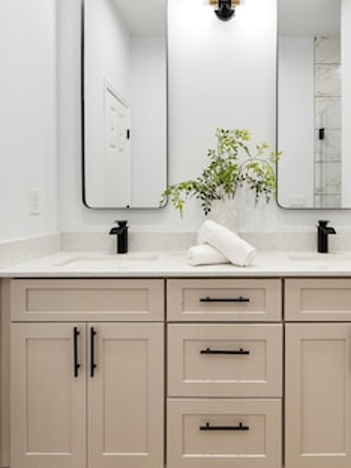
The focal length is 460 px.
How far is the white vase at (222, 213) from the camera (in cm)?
236.5
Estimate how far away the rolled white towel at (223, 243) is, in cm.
196.0
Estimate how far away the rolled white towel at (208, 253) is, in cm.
195.3
